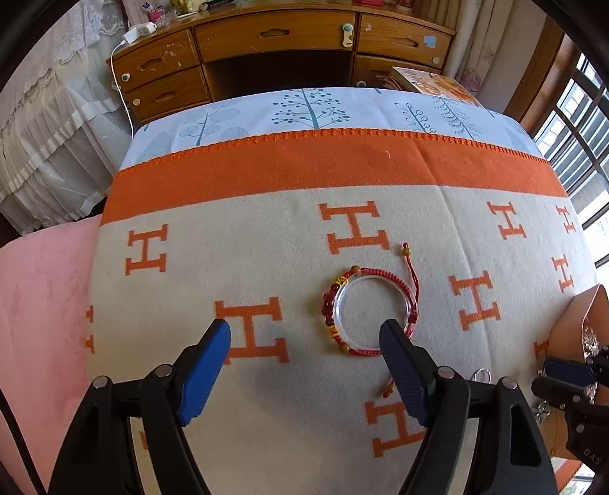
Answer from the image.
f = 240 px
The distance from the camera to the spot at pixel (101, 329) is 5.6 inches.
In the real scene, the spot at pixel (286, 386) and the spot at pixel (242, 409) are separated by 1.3 inches, point to point.
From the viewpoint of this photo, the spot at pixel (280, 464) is 4.3 inches away.
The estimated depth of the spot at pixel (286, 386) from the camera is 5.2 inches.
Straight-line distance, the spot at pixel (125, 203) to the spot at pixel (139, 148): 3.6 inches.
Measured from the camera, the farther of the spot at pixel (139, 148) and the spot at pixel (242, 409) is the spot at pixel (139, 148).
